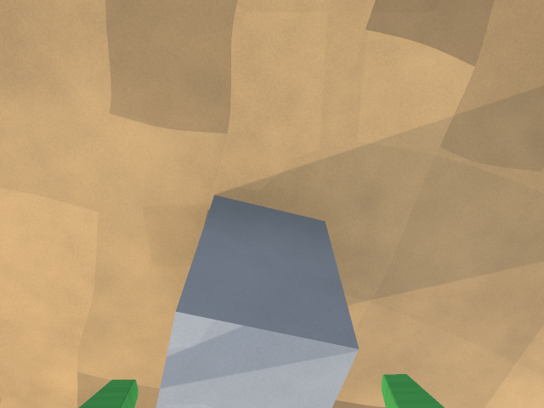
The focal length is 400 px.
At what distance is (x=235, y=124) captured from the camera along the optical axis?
16.6 cm

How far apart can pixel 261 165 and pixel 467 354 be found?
0.501ft

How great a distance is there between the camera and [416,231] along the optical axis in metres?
0.187

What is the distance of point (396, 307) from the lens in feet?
0.671

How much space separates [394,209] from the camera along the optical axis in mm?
182

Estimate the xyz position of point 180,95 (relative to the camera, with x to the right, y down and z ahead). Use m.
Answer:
(-0.036, -0.043, 0.162)

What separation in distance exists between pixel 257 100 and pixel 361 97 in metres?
0.042

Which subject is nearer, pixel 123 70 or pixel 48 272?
pixel 123 70

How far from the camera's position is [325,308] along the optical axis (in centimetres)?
12.5

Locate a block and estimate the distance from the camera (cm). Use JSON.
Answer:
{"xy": [259, 315], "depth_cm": 11.4}

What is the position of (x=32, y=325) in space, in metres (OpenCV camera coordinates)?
(-0.124, 0.063, 0.209)

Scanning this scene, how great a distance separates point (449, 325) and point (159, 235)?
0.153 metres

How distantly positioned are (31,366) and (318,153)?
193 mm

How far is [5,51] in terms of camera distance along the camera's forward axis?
155 mm

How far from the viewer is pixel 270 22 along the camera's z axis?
0.494ft

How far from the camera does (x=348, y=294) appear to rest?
0.661 feet

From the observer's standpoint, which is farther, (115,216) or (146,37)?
(115,216)

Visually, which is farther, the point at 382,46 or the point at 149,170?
the point at 149,170
